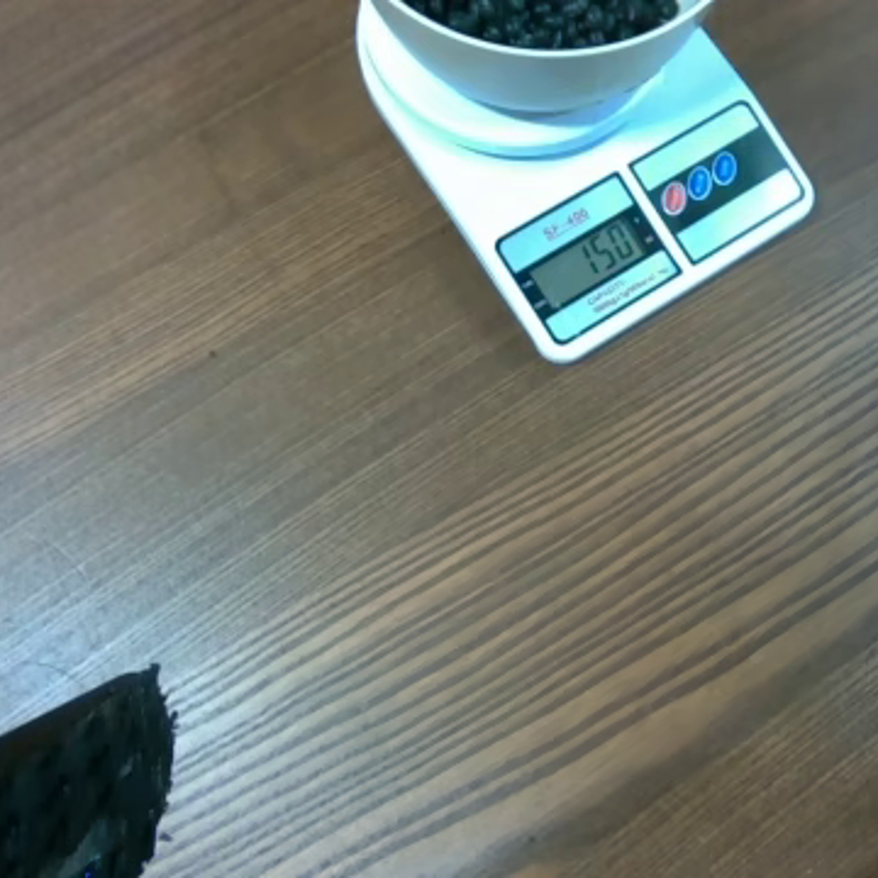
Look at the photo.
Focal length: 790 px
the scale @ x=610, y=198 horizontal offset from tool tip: Right: 1 inch.
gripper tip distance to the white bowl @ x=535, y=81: 10 inches.
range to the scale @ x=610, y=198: 14 inches.
